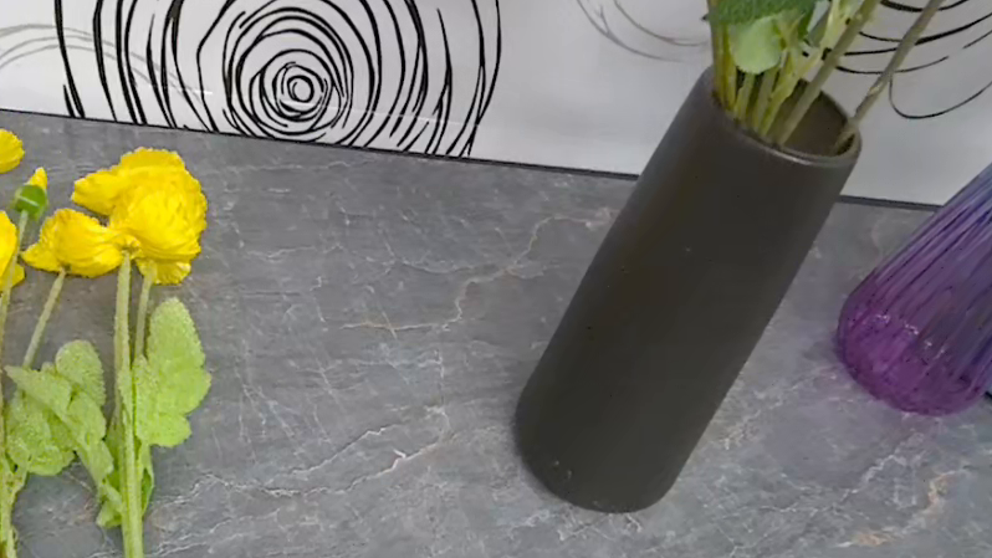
<question>Would the purple vase at pixel (941, 316) take up less of the picture if it were relocated to the black vase at pixel (726, 211)'s position?</question>
<answer>no</answer>
<question>Pushing the purple vase at pixel (941, 316) over toward the black vase at pixel (726, 211): left or right, camera view?</question>
<answer>left</answer>
<question>If you read the image row by row starting at the top edge, which of the purple vase at pixel (941, 316) or the black vase at pixel (726, 211) comes up first?</question>
<answer>the black vase</answer>
<question>Counting pixel rows from the top of the image, which of the purple vase at pixel (941, 316) or the black vase at pixel (726, 211) has the lower row index?</question>
<answer>the black vase</answer>
<question>Suppose a depth sensor's output is colored so far things are bright and near things are dark. Which of the purple vase at pixel (941, 316) or the black vase at pixel (726, 211) shows up darker?</question>
<answer>the black vase</answer>
